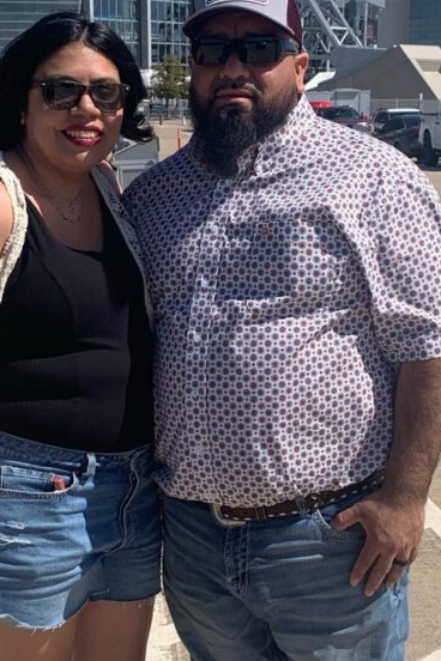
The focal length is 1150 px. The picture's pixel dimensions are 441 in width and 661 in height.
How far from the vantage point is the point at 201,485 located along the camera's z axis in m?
2.36

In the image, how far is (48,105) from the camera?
7.84ft

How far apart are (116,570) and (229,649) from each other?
0.30 meters

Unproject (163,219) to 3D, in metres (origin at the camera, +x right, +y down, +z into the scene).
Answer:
(-0.12, -0.23, 2.42)

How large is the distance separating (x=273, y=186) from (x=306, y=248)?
0.52 feet

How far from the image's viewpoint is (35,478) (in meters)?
2.31

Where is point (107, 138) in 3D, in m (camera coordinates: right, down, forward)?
(-0.25, -0.42, 2.51)

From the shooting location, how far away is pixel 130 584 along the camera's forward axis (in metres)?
2.55

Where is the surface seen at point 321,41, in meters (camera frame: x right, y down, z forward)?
(6.51, -18.61, 74.80)

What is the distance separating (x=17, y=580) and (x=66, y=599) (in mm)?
132

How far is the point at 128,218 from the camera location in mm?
2527

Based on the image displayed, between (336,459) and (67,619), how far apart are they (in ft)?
2.19

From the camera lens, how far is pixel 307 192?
2.27 m

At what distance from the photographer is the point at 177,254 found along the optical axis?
235 cm

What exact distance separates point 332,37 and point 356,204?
72951 millimetres

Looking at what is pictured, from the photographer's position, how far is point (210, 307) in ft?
7.53

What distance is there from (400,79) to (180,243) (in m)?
60.5

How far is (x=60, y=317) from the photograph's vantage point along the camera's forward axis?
90.6 inches
